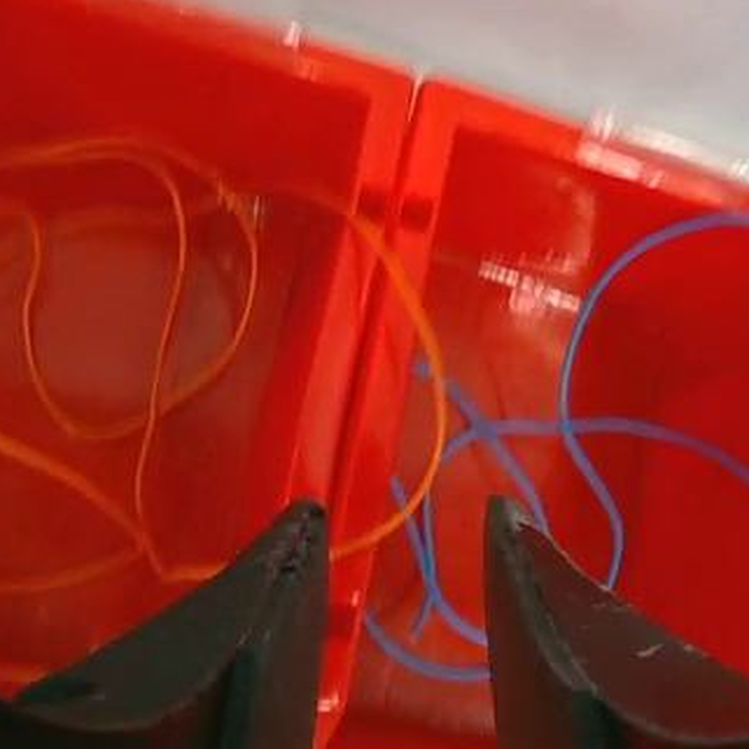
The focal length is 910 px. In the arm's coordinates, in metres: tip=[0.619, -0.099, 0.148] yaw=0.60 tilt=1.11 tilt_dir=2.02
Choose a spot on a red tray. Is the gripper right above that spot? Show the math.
Red tray: pixel (715, 341)
Going straight down, the gripper lands at: (347, 537)
Error right in the image ≈ 0.119 m
Error up in the image ≈ 0.062 m
Image right, in the arm's axes = (cos(yaw), sin(yaw)) = (cos(0.60), sin(0.60)) = (0.825, 0.565)
Image up, in the arm's axes = (-sin(yaw), cos(yaw)) = (-0.565, 0.825)
Move = error right × image right + error up × image up = 0.119 × (0.825, 0.565) + 0.062 × (-0.565, 0.825) = (0.063, 0.118) m
Target = tip + move = (0.619, -0.099) + (0.063, 0.118) = (0.682, 0.019) m
Length of the move = √(0.063² + 0.118²) = 0.134 m
Lined up (within 0.02 m)? 0.134 ≥ 0.02, so no
